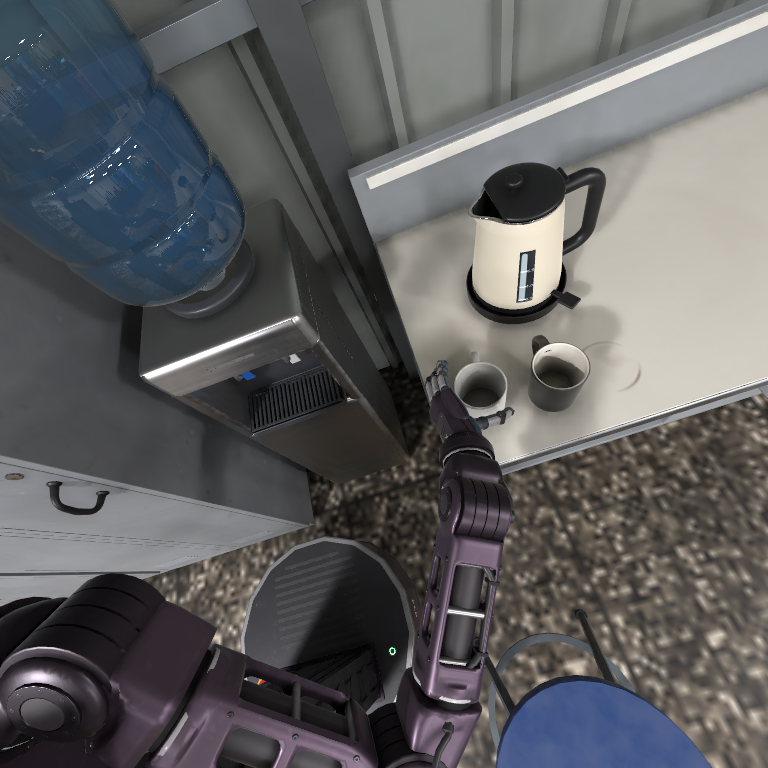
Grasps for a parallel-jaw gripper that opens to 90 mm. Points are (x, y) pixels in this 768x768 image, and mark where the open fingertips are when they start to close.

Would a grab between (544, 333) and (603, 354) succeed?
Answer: No

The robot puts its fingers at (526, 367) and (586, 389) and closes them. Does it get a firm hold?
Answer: Yes

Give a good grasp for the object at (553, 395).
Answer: [[524, 379], [582, 396]]

